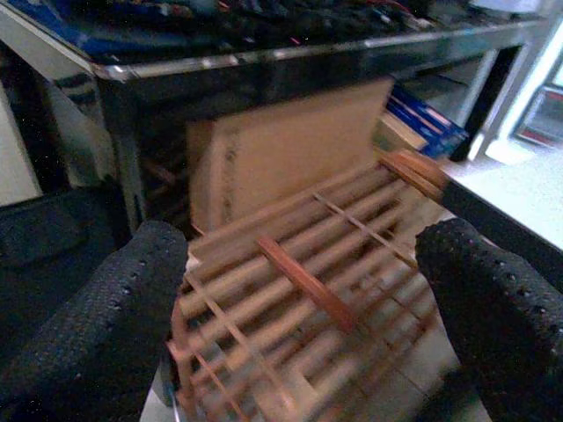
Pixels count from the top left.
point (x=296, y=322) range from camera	41cm
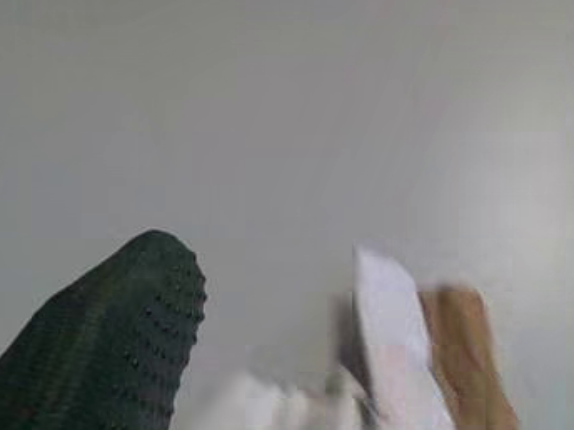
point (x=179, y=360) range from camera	10cm
